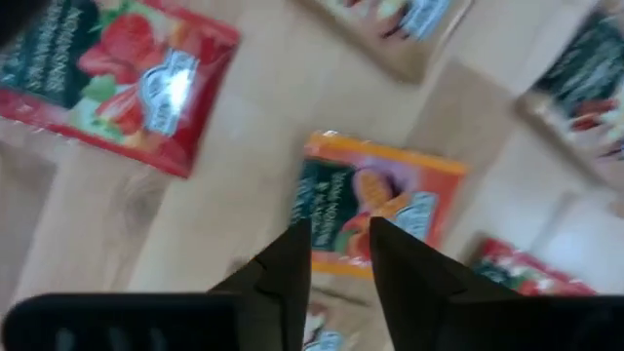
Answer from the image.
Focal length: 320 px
The horizontal offset in the image from the tool tip to the orange tea sachet @ 379,207 is 2.1 cm right.
Projected onto the approach axis, the distance from the fingertips to the orange tea sachet @ 379,207 comes to 4.0 cm.
